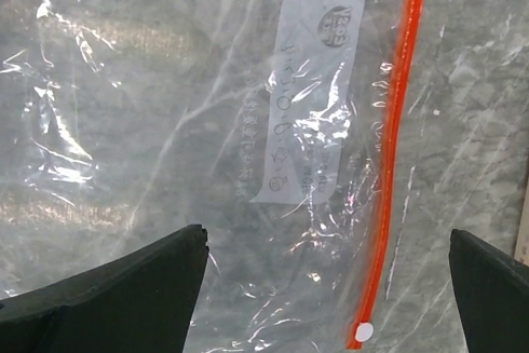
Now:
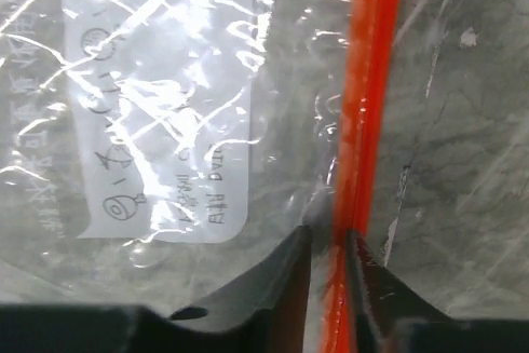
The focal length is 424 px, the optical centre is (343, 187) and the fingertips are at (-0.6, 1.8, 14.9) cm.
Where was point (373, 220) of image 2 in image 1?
[397, 196]
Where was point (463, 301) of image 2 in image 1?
[439, 244]
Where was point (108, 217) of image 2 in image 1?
[269, 189]
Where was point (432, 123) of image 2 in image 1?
[423, 148]
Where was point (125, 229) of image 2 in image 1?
[275, 197]
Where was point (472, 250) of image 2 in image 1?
[441, 213]
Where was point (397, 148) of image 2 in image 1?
[409, 159]
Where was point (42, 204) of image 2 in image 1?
[240, 180]
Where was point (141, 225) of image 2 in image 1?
[283, 195]
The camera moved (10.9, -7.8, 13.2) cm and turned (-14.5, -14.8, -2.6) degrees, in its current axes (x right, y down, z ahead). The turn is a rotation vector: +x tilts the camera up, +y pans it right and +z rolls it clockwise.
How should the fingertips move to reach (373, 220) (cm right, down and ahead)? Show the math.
Same point in image 1: (397, 196)
Lens distortion: small
Corrected for the turn = (397, 196) rotated by (14.5, 14.8, 2.6) degrees = (521, 88)
Parallax in x = 521 − 373 = 148 px
Pixels from centre = 521 − 343 = 178 px
Depth = (focal length × move right − pixels from centre × move ahead) ÷ parallax = (424 × 10.9 − 178 × 13.2) ÷ 148 = (4621.6 − 2349.6) ÷ 148 = 2272 ÷ 148 = 15.4 cm
Right of the camera = (x − centre x) × depth ÷ focal length = (373 − 343) × 15.4 ÷ 424 = 1.1 cm
Down from the camera = (y − centre y) × depth ÷ focal length = (220 − 187) × 15.4 ÷ 424 = 1.2 cm
From the fingertips = (right, down, depth) − fingertips = (1.1, 1.2, 15.4) − (-0.6, 1.8, 14.9) = (1.7, -0.6, 0.5) cm
Between the fingers? maybe
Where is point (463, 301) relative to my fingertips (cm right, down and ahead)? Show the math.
Same point in image 1: (439, 244)
Lens distortion: small
Corrected for the turn = (439, 244) rotated by (14.5, 14.8, 2.6) degrees = (564, 143)
Parallax in y = 143 − 301 = -158 px
Pixels from centre = 143 − 187 = -44 px
Depth = (focal length × move down − pixels from centre × move ahead) ÷ parallax = (424 × (-7.8) − (-44) × 13.2) ÷ (-158) = (-3307.2 − (-580.8)) ÷ (-158) = -2726.4 ÷ (-158) = 17.3 cm
Right of the camera = (x − centre x) × depth ÷ focal length = (463 − 343) × 17.3 ÷ 424 = 4.9 cm
Down from the camera = (y − centre y) × depth ÷ focal length = (301 − 187) × 17.3 ÷ 424 = 4.7 cm
From the fingertips = (right, down, depth) − fingertips = (4.9, 4.7, 17.3) − (-0.6, 1.8, 14.9) = (5.5, 2.9, 2.4) cm
Between the fingers? no
